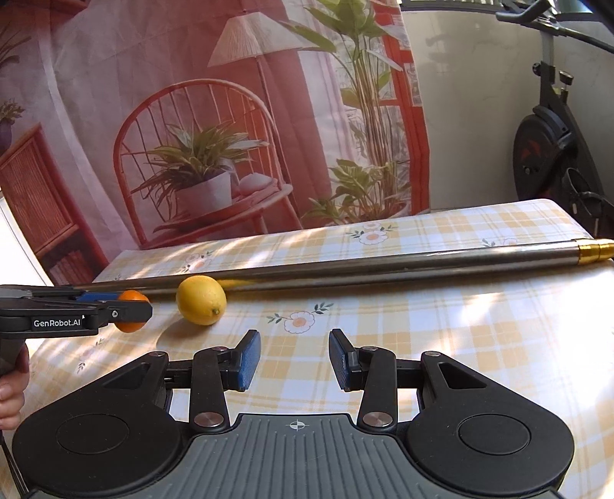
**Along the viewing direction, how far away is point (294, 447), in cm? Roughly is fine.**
5cm

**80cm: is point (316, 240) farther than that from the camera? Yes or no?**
no

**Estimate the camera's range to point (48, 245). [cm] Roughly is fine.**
55cm

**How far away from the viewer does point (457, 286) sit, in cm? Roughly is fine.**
26cm

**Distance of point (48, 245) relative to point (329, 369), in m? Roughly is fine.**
0.77m

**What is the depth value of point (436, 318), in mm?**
238mm

